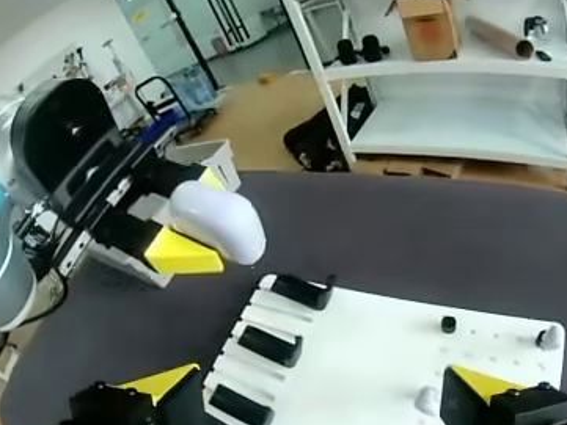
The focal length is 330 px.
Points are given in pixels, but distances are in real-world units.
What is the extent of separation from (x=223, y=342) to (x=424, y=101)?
1.804 meters

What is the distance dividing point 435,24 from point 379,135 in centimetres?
71.9

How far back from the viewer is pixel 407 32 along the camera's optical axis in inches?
40.81

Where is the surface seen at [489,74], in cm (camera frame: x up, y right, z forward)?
(78.1, 104.2, 141.0)

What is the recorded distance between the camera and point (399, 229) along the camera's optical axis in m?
0.334

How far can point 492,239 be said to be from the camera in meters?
0.276

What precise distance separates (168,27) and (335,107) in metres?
3.428

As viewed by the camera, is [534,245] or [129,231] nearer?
[129,231]

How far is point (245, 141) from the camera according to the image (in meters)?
2.582

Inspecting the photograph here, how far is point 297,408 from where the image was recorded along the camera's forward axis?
233 mm

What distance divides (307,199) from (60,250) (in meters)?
0.317

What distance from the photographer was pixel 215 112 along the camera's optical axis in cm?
349.2

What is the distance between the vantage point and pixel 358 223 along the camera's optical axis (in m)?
0.367

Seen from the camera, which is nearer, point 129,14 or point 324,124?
point 324,124

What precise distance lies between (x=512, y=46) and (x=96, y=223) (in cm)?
130.0

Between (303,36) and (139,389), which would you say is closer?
(139,389)

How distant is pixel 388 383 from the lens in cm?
21.8

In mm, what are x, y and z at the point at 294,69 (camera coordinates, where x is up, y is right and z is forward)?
(1670, 81, 3626)

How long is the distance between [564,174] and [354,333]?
1515mm

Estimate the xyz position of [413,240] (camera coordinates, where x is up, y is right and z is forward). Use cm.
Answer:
(-2.7, 13.1, 31.7)

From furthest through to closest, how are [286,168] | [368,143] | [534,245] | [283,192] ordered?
[286,168] → [368,143] → [283,192] → [534,245]

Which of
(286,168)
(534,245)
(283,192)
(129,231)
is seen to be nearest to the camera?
(129,231)

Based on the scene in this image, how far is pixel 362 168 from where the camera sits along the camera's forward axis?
1.664 m
